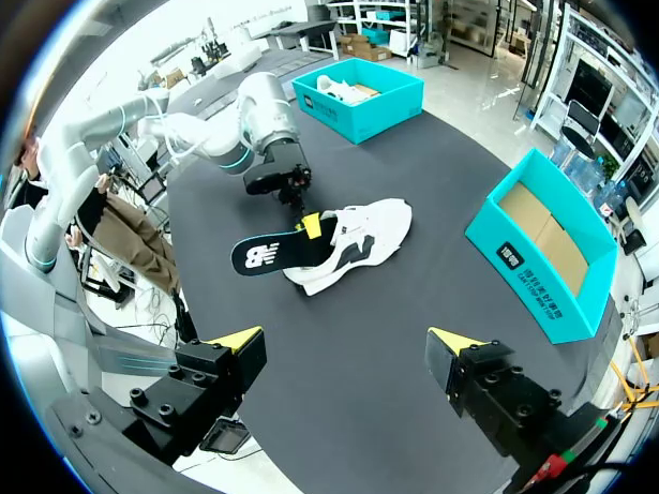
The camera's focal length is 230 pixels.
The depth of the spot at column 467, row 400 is 0.058 m.
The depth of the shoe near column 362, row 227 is 0.414 m.
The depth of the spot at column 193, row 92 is 1.459 m.
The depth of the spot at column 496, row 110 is 1.683 m.
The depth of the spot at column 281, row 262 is 0.371 m.
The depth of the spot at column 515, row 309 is 0.348 m.
